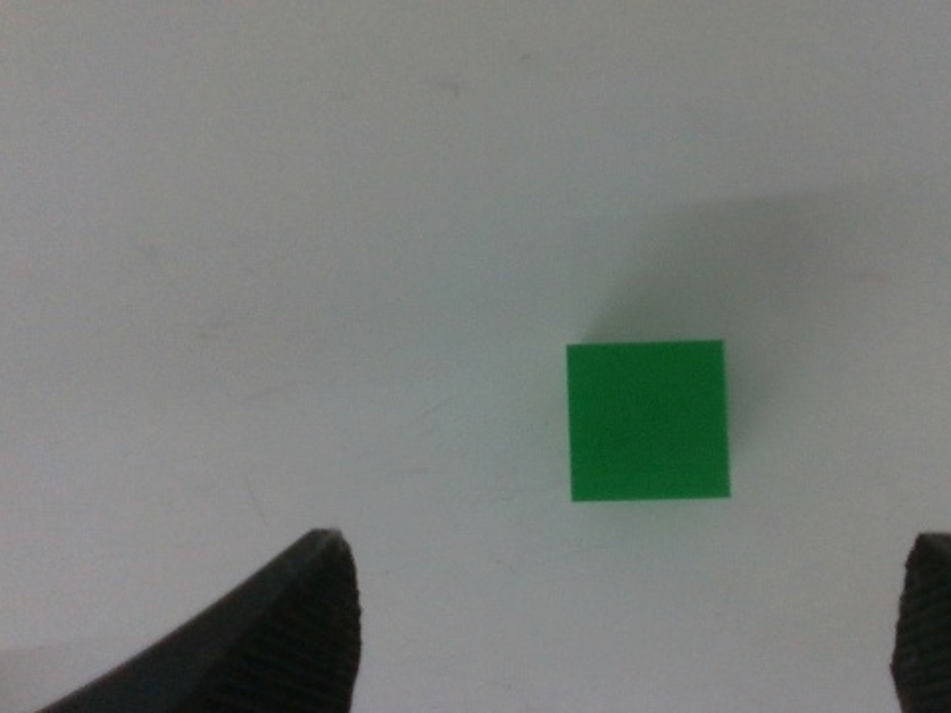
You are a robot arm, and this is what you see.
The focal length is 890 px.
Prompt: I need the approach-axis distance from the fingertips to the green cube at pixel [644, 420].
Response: That'd be 14.3cm.

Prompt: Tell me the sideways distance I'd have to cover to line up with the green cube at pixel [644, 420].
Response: Should be 1.2cm to the right.

